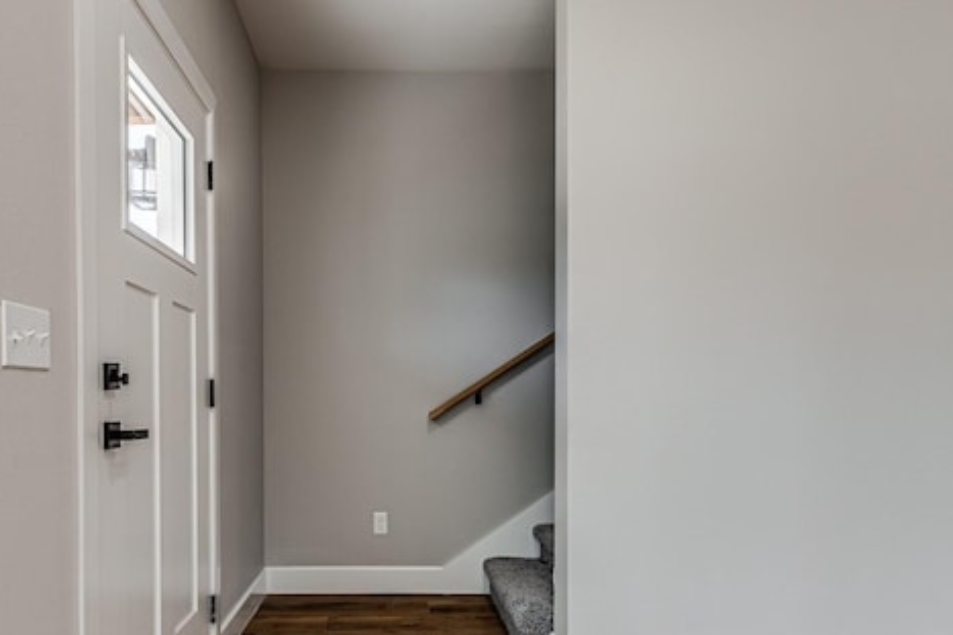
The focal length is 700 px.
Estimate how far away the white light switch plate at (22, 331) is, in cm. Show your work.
Endpoints: (25, 304), (25, 369)
True size ≈ 10.8 cm
Size in pixels = 369 - 304 = 65 px
Depth = focal length × true size / size in pixels = 700 × 10.8 / 65 = 116.3 cm
